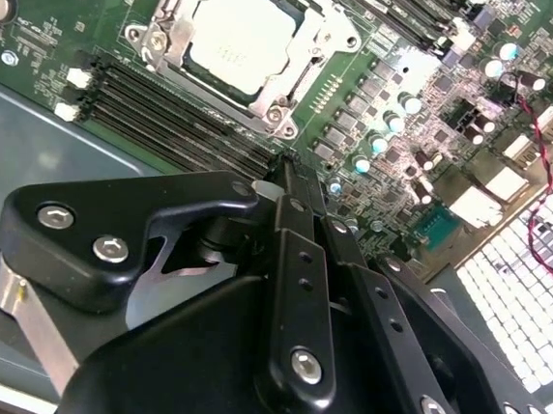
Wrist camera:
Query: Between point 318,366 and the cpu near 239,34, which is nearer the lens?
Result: Point 318,366.
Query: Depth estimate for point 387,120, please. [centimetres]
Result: Approximately 21.1 centimetres.
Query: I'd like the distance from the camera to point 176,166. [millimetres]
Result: Depth: 228 millimetres.
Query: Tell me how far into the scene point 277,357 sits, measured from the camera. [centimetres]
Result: Roughly 6.4 centimetres.
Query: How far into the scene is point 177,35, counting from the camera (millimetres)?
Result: Close to 186 millimetres.
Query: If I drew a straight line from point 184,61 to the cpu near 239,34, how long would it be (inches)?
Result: ~1.3 inches
